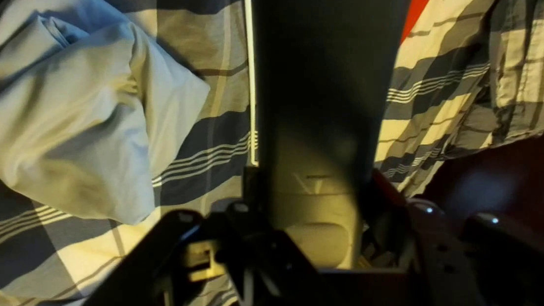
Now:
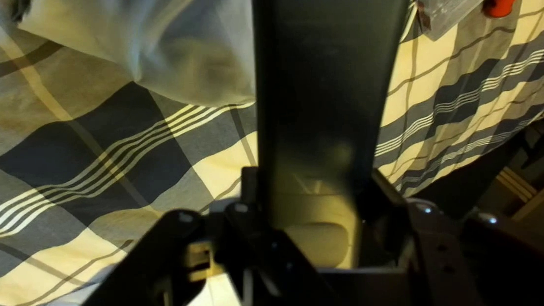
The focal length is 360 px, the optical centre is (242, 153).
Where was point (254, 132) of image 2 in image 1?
[126, 224]
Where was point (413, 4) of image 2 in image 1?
hidden
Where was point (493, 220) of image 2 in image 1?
on the gripper
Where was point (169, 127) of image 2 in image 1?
[38, 216]
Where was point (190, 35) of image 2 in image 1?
[68, 159]
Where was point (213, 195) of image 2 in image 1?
[75, 280]
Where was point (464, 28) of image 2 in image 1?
hidden
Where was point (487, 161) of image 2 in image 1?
hidden
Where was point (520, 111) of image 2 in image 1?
hidden
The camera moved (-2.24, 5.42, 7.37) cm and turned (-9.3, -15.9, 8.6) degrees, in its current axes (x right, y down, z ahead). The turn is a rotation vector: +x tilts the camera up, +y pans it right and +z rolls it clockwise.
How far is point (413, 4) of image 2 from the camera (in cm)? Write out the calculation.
Same point in image 1: hidden, so can't triangulate
Depth by eye ≈ 45.7 cm
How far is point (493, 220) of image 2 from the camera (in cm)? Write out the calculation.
Same point in image 1: it moves with the camera, so can't triangulate
Depth by eye ≈ 11.6 cm
